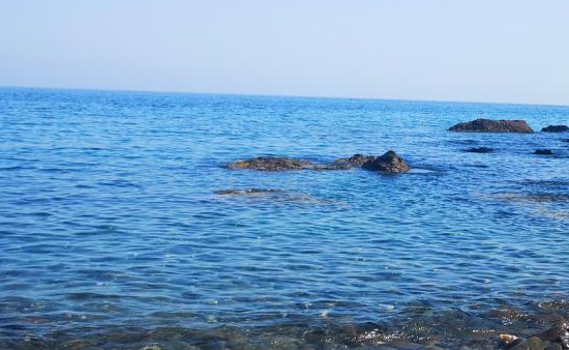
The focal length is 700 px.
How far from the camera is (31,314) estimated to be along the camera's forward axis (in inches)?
397

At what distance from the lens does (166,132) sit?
175 ft

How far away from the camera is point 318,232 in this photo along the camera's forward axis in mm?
16360

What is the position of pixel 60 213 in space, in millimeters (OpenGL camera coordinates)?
(-5184, -929, -18000)

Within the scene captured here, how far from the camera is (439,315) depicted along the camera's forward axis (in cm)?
1004

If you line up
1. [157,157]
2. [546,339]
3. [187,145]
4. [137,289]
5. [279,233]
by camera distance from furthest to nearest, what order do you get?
[187,145]
[157,157]
[279,233]
[137,289]
[546,339]

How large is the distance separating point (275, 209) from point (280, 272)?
290 inches

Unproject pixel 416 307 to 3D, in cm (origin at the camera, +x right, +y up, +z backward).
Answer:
(200, -199, -1039)

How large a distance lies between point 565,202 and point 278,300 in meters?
14.0

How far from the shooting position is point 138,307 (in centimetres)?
1044

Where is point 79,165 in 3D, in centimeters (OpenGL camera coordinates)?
(-780, 38, -2946)

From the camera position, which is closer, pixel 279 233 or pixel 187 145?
pixel 279 233

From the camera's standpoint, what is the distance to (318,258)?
13.6 m

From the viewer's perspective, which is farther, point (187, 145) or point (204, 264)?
point (187, 145)

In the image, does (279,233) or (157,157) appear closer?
(279,233)

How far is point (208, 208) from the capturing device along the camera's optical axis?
1961 cm

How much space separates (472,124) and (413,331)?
195ft

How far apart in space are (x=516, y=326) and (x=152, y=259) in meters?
6.79

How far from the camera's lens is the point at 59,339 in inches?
363

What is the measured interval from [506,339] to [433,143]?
42.4 metres

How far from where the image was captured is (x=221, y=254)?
1385 centimetres

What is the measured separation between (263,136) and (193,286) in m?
42.0

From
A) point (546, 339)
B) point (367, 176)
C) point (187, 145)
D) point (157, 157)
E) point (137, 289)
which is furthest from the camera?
point (187, 145)
